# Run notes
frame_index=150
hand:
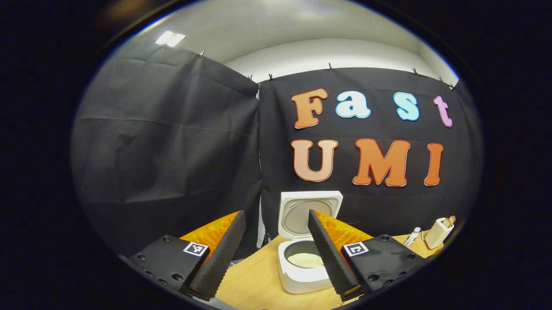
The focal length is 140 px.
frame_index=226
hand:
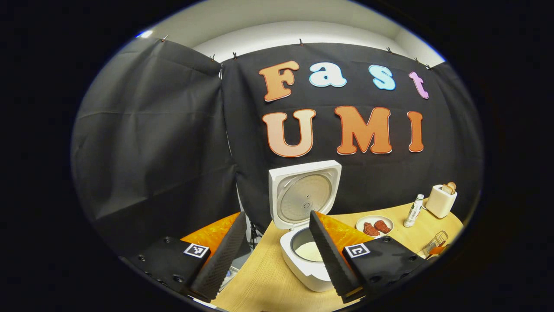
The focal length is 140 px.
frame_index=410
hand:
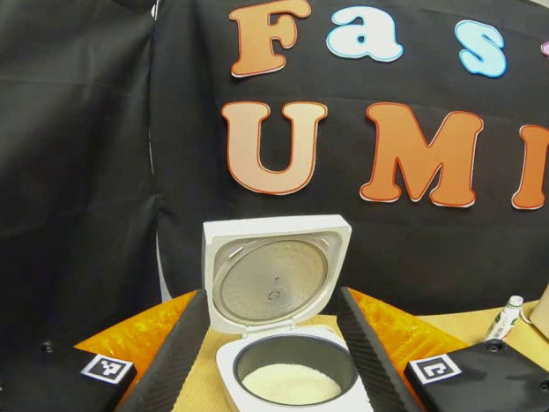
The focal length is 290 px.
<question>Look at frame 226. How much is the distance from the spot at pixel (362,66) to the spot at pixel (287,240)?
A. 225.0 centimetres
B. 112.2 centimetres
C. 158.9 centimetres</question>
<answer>B</answer>
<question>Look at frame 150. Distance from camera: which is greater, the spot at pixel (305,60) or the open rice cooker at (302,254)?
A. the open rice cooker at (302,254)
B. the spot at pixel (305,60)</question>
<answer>B</answer>
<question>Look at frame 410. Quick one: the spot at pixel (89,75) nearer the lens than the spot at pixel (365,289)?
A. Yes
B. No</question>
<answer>A</answer>
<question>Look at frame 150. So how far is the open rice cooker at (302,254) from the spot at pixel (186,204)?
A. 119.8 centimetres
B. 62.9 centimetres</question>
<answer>B</answer>
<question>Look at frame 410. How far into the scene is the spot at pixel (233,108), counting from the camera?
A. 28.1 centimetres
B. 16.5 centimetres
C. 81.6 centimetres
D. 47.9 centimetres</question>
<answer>C</answer>
